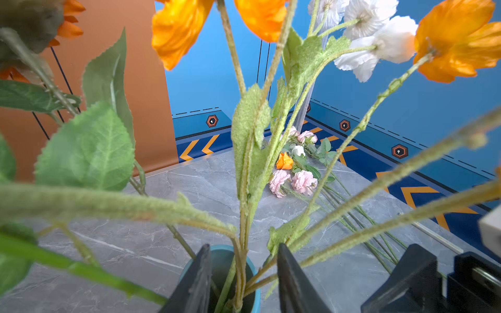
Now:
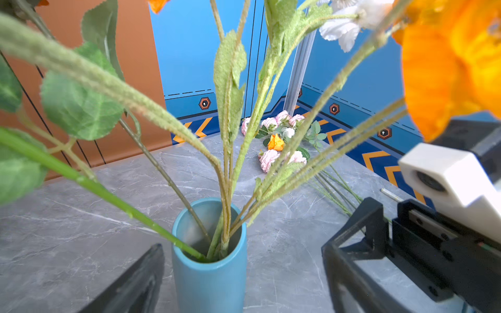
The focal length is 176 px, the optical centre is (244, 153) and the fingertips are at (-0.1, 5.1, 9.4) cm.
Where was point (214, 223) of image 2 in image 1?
[224, 270]
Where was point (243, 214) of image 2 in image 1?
[258, 278]
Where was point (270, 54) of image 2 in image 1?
[287, 94]
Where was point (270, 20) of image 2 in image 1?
[288, 60]
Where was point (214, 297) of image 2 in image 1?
out of view
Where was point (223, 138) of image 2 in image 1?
[240, 199]
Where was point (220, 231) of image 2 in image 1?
[230, 287]
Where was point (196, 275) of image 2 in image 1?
out of view
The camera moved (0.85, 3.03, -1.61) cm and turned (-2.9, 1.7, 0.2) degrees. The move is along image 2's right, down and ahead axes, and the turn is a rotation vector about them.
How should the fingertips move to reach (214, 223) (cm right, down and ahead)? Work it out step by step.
Match in image 1: (224, 270)
Lens distortion: small
With the camera's turn undone = (224, 270) rotated by (2.9, -1.7, -0.2) degrees = (220, 258)
Disparity in y = 258 - 223 = 35 px
Pixels from centre = 258 - 153 = 105 px
Depth = (focal length * move down - pixels from centre * move ahead) / disparity = (176 * 3.03 - 105 * (-1.61)) / 35 = (533.28 - (-169.05)) / 35 = 702.33 / 35 = 20.1 cm
Right of the camera ~ -3.4 cm
Down from the camera ~ 7.6 cm
Offset = (right, down, depth) - fingertips = (-3.4, 7.6, 20.1) - (-0.1, 5.1, 9.4) = (-3.3, 2.5, 10.7) cm
Would the fingertips close on that exact spot? no
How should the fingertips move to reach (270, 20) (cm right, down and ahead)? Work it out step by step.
Match in image 1: (288, 60)
Lens distortion: small, but non-square pixels can throw off triangulation
Depth ~ 15.1 cm
Right of the camera ~ 2.3 cm
Down from the camera ~ -10.7 cm
Offset = (right, down, depth) - fingertips = (2.3, -10.7, 15.1) - (-0.1, 5.1, 9.4) = (2.4, -15.8, 5.7) cm
Would the fingertips close on that exact spot? no
